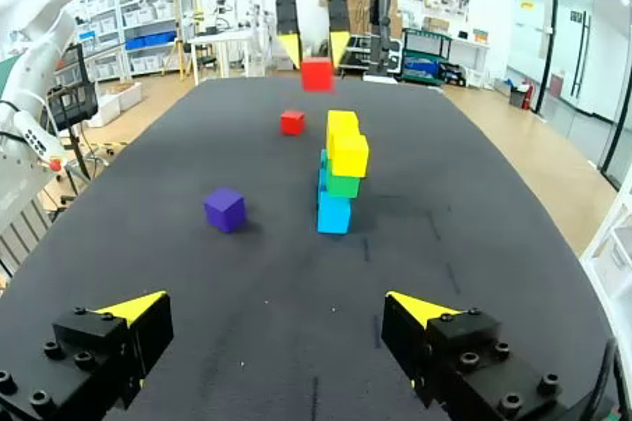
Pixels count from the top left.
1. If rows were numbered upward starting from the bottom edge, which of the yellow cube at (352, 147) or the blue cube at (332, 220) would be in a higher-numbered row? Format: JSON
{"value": "the yellow cube"}
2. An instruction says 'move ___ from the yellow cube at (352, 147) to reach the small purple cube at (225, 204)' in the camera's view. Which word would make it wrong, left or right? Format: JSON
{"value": "right"}
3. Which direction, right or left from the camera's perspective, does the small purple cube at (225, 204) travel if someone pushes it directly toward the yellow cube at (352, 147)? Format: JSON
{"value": "right"}
